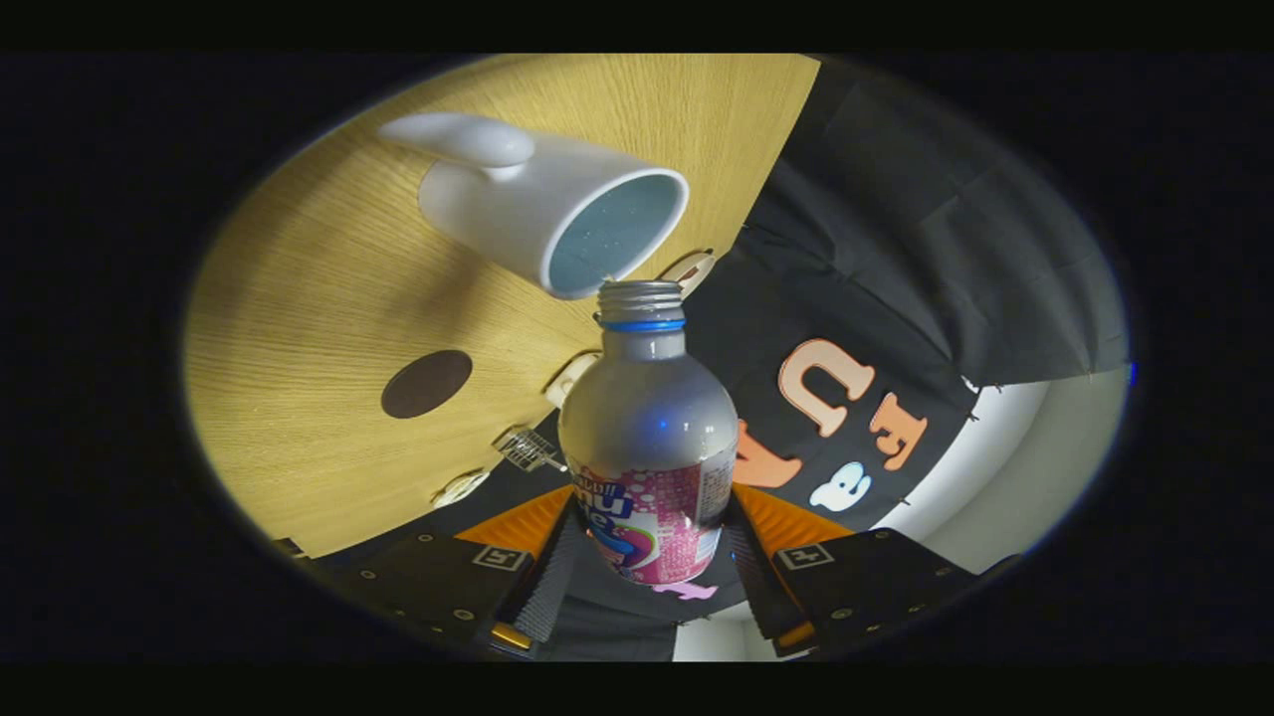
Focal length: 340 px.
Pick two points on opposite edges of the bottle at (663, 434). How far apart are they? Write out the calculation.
Physical span ≈ 5.9 cm
Opposite edges: (558, 434), (738, 434)
Span in pixels = 738 − 558 = 180 px
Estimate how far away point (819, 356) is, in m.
0.907
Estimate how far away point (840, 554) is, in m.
0.062
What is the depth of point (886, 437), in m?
0.847
